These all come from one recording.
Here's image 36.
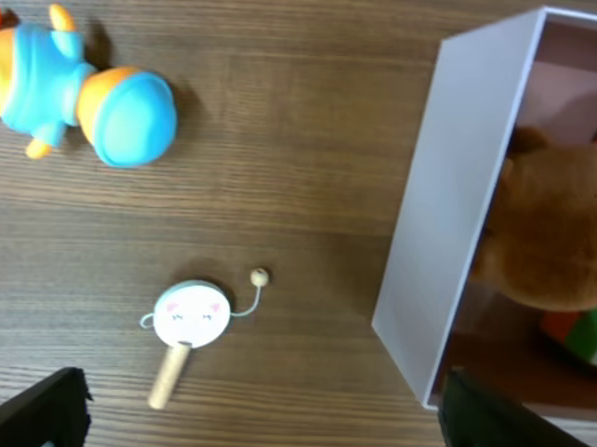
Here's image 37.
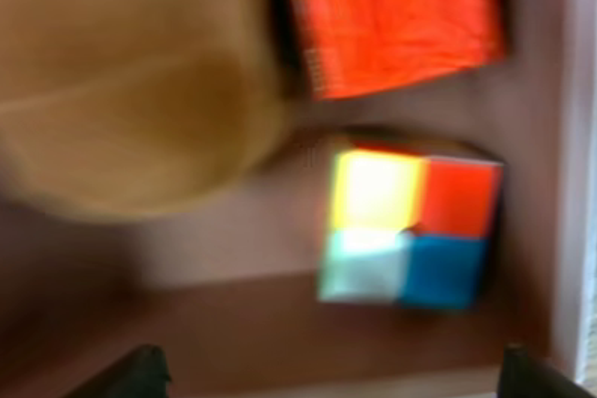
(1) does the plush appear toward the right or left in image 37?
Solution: Left
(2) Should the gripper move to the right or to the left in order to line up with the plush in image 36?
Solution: Right
